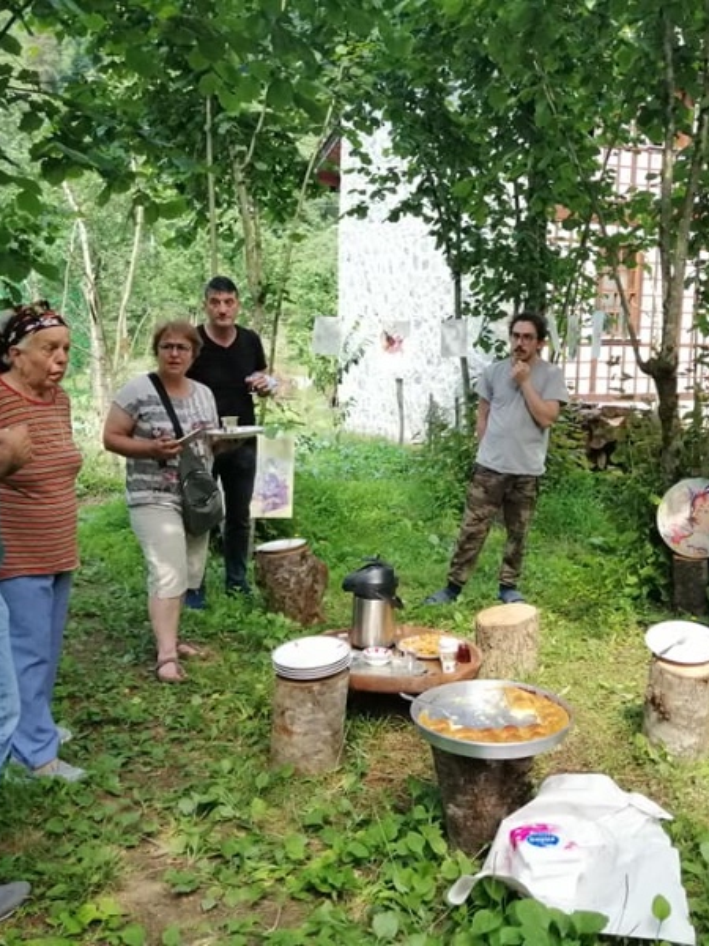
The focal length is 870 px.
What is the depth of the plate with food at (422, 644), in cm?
431.2
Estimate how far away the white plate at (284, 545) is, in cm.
529.3
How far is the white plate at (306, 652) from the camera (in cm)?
362.9
